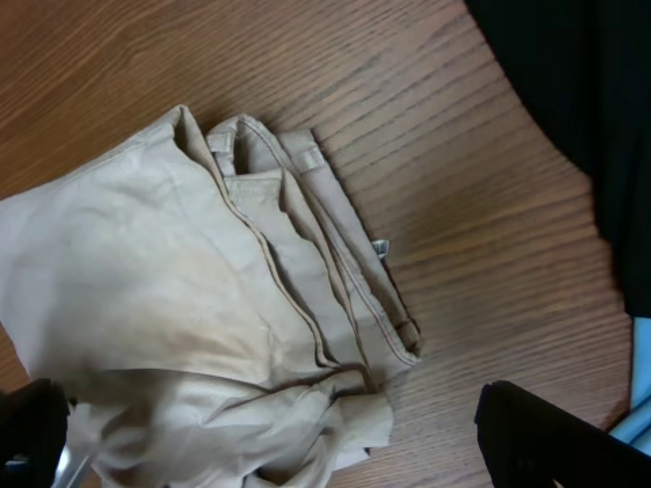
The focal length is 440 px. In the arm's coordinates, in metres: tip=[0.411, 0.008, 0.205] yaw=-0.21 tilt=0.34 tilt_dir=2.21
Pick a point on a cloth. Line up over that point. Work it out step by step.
Cloth: pixel (189, 363)
Where the gripper would land: (355, 233)
Error right in the picture: about -0.105 m
Error up in the picture: about -0.088 m
Picture right, in the arm's axes = (cos(yaw), sin(yaw)) = (cos(-0.21), sin(-0.21)) = (0.978, -0.208)
Picture up, in the arm's axes = (-sin(yaw), cos(yaw)) = (0.208, 0.978)
Move = error right * picture right + error up * picture up = -0.105 * (0.978, -0.208) + (-0.088) * (0.208, 0.978) = (-0.121, -0.064) m
New position = tip + move = (0.411, 0.008) + (-0.121, -0.064) = (0.290, -0.056) m
Distance to move = sqrt((-0.121)^2 + (-0.064)^2) = 0.137 m
Already lined up (within 0.02 m)? 0.137 >= 0.02, so no
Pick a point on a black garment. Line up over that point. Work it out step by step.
Black garment: pixel (605, 58)
Where the gripper would land: (355, 233)
Error right in the picture: about 0.124 m
Error up in the picture: about 0.101 m
Picture right, in the arm's axes = (cos(yaw), sin(yaw)) = (cos(-0.21), sin(-0.21)) = (0.978, -0.208)
Picture up, in the arm's axes = (-sin(yaw), cos(yaw)) = (0.208, 0.978)
Move = error right * picture right + error up * picture up = 0.124 * (0.978, -0.208) + 0.101 * (0.208, 0.978) = (0.142, 0.073) m
New position = tip + move = (0.411, 0.008) + (0.142, 0.073) = (0.553, 0.081) m
Distance to move = sqrt(0.142^2 + 0.073^2) = 0.160 m
Already lined up (within 0.02 m)? 0.160 >= 0.02, so no
